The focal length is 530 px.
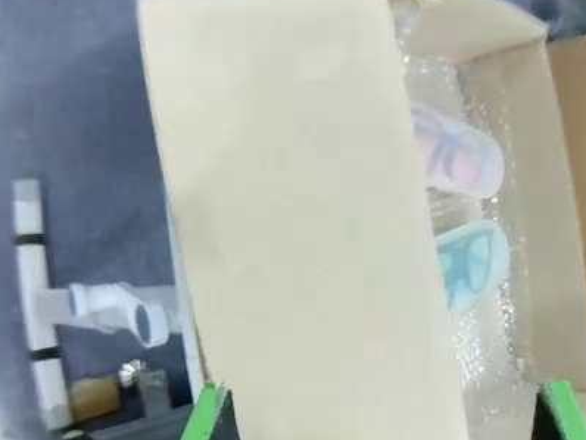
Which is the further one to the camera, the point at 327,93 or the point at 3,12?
the point at 3,12

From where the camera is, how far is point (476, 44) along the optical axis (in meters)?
0.456

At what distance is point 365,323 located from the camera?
254 mm

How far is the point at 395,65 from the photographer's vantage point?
26.7 cm

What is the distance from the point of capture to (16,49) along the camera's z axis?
105.3cm

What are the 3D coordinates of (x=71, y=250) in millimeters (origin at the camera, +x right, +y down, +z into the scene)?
(-480, 61, 1087)

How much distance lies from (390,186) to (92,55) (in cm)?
111.9

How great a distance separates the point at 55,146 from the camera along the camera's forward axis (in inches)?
42.95

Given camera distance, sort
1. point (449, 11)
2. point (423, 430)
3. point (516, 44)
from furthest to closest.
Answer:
point (516, 44)
point (449, 11)
point (423, 430)

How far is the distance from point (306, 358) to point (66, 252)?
3.185 ft

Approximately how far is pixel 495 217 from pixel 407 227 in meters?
0.254

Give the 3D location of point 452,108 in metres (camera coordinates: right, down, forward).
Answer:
(0.155, -0.112, 0.503)

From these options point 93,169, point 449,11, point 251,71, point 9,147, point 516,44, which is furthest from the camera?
point 93,169

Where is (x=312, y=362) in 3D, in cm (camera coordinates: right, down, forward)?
(0.9, 6.7, 24.4)

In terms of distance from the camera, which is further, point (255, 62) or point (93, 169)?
point (93, 169)

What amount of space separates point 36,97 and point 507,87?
98.9cm

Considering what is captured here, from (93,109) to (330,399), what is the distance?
1.090 meters

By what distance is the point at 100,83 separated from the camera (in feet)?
3.875

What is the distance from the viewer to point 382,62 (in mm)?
264

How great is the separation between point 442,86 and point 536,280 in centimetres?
21.1

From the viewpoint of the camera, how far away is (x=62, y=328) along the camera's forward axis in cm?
101.8

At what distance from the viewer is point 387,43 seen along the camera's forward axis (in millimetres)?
266

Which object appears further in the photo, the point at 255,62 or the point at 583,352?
the point at 583,352
